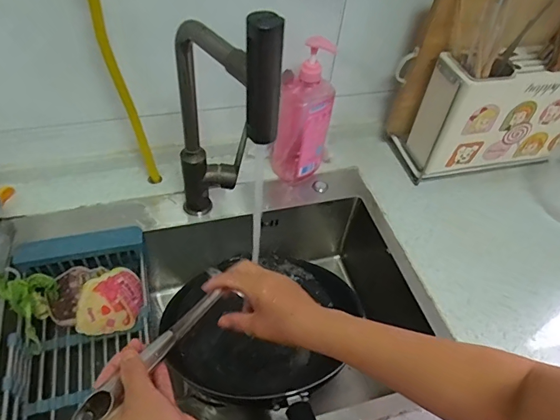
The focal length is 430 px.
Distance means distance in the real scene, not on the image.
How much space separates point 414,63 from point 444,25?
3.03 inches

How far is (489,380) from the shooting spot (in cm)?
38.0

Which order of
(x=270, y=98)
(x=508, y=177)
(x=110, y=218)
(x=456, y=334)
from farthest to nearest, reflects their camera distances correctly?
1. (x=508, y=177)
2. (x=110, y=218)
3. (x=456, y=334)
4. (x=270, y=98)

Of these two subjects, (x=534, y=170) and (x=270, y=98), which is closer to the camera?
(x=270, y=98)

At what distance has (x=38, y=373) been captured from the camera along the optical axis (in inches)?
25.37

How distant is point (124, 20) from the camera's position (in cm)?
64.3

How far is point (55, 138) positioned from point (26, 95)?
8.2cm

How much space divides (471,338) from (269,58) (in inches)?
19.81

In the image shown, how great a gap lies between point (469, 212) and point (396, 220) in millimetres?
151

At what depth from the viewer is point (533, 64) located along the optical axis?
2.388ft

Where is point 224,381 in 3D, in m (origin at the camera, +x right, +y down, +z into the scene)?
(-0.091, 0.283, 0.716)

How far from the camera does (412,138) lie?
0.84 metres

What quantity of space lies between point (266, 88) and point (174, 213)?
1.334 ft

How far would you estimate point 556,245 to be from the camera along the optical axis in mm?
774

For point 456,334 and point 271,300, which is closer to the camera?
point 271,300

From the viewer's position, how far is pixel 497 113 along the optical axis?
0.73 metres

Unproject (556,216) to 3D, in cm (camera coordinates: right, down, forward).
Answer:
(52.7, 1.2, 82.6)

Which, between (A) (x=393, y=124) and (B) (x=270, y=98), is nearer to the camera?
(B) (x=270, y=98)

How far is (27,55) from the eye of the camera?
646mm

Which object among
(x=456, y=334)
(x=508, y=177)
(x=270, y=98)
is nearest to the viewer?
(x=270, y=98)

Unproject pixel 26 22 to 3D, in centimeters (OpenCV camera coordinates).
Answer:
(-36.0, -26.7, 61.7)

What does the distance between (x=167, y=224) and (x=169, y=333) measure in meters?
0.31

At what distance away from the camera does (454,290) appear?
70.1cm
